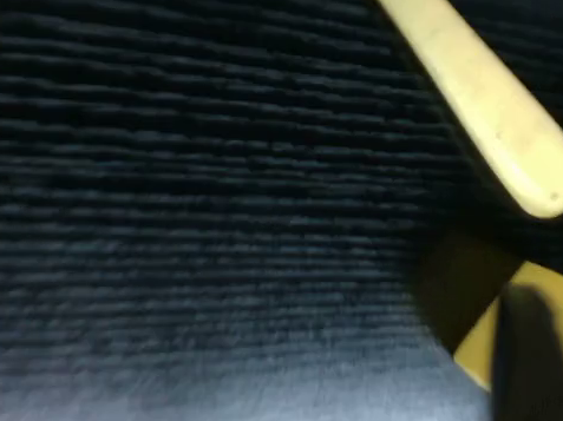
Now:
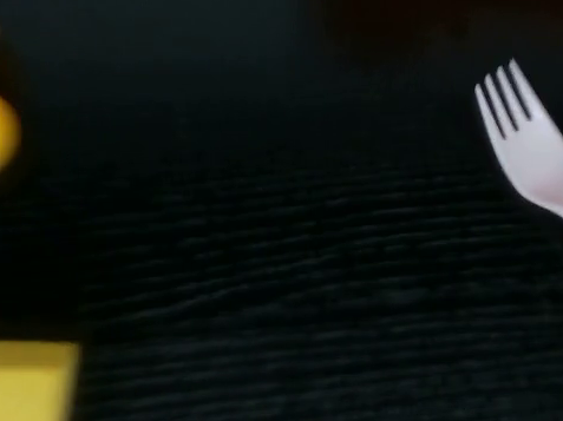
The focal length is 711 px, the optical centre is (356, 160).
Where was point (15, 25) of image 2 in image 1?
out of view
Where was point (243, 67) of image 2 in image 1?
out of view
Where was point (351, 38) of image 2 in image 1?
out of view
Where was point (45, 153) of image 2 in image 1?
out of view
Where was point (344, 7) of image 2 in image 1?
out of view
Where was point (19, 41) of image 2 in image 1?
out of view
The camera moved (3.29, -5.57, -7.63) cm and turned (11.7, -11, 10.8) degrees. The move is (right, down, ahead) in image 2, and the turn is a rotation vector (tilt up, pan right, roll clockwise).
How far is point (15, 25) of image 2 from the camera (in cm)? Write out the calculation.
In image 1: out of view, so can't triangulate
Depth by eye ≈ 23.6 cm
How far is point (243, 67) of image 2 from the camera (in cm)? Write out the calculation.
In image 1: out of view, so can't triangulate
Depth by eye ≈ 25.4 cm
